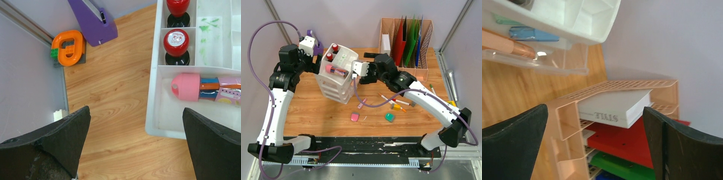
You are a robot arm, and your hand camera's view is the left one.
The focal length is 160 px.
**Question:** Which has the lower depth value, the point at column 51, row 88 or the point at column 165, row 149?
**Answer:** The point at column 165, row 149 is in front.

**Question:** The point at column 85, row 172 and the point at column 82, row 68: which is further from the camera?
**Answer:** It's the point at column 82, row 68.

**Question:** Need to know the nearer one: the point at column 68, row 13 or the point at column 24, row 100.
**Answer:** The point at column 24, row 100 is in front.

**Question:** distance from camera to the point at column 34, row 107? Round it.
**Answer:** It's roughly 50cm from the lens.

